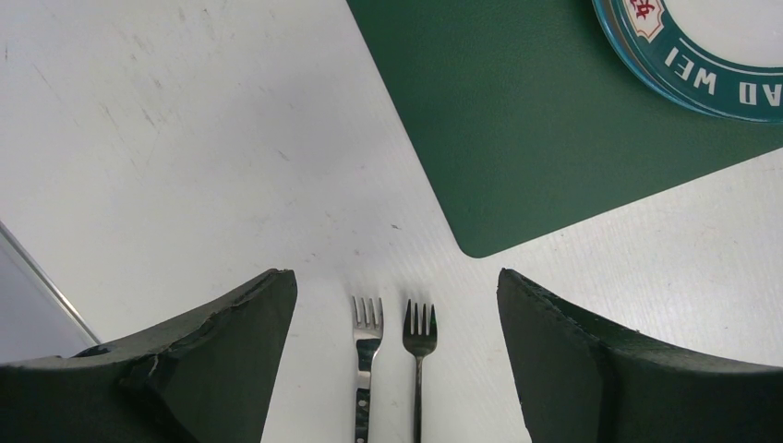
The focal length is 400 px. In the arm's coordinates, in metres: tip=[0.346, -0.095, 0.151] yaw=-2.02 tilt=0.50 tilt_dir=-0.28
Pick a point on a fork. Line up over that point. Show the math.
Fork: pixel (419, 339)
Where the gripper would land: (413, 179)
Error right in the picture ≈ 0.008 m
Error up in the picture ≈ -0.128 m
Picture right, in the arm's axes = (cos(yaw), sin(yaw)) = (cos(-2.02), sin(-2.02)) = (-0.434, -0.901)
Picture up, in the arm's axes = (-sin(yaw), cos(yaw)) = (0.901, -0.434)
Move = error right × picture right + error up × picture up = 0.008 × (-0.434, -0.901) + (-0.128) × (0.901, -0.434) = (-0.119, 0.048) m
Goal = tip + move = (0.346, -0.095) + (-0.119, 0.048) = (0.227, -0.047) m
Length of the move = √((-0.119)² + 0.048²) = 0.128 m
Lined up to begin with (within 0.02 m)? 0.128 ≥ 0.02, so no
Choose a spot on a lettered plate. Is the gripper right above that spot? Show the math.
Lettered plate: pixel (700, 46)
Where the gripper would land: (413, 179)
Error right in the picture ≈ 0.151 m
Error up in the picture ≈ 0.083 m
Picture right, in the arm's axes = (cos(yaw), sin(yaw)) = (cos(-2.02), sin(-2.02)) = (-0.434, -0.901)
Picture up, in the arm's axes = (-sin(yaw), cos(yaw)) = (0.901, -0.434)
Move = error right × picture right + error up × picture up = 0.151 × (-0.434, -0.901) + 0.083 × (0.901, -0.434) = (0.009, -0.172) m
Goal = tip + move = (0.346, -0.095) + (0.009, -0.172) = (0.355, -0.267) m
Length of the move = √(0.009² + (-0.172)²) = 0.172 m
Lined up (within 0.02 m)? 0.172 ≥ 0.02, so no
